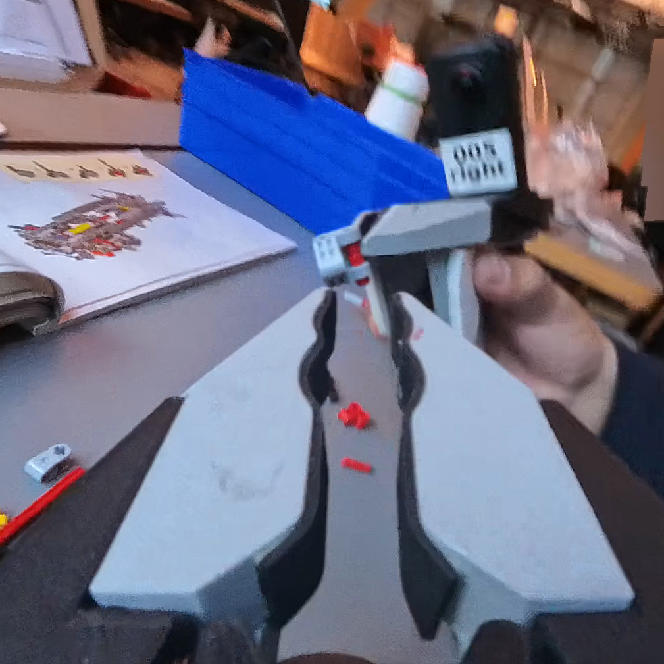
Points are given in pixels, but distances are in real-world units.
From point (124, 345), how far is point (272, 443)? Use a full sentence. The vector from point (124, 345) to point (272, 443) has a length of 22.8 cm.
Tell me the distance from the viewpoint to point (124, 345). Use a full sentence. The depth of point (124, 345) is 29.0 cm.
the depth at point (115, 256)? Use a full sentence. From the lens, point (115, 256) is about 35.2 cm away.
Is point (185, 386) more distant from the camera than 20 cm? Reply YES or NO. YES
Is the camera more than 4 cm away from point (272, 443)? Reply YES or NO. YES
